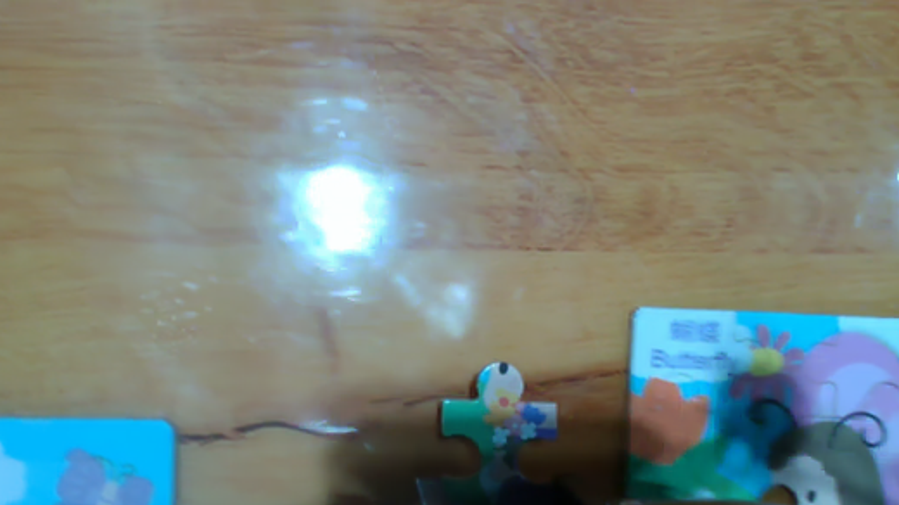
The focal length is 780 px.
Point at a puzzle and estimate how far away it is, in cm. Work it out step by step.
Pixel: (498, 421)
Endpoints: (445, 399), (515, 463)
Span in pixels = sqrt((515 - 445)^2 + (463 - 399)^2) = 95 px
Actual span ≈ 2.8 cm
Depth = focal length * actual span / span in pixels = 780 * 2.8 / 95 = 23.0 cm
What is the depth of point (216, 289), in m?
0.228
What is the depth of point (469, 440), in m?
0.229
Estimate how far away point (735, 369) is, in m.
0.228
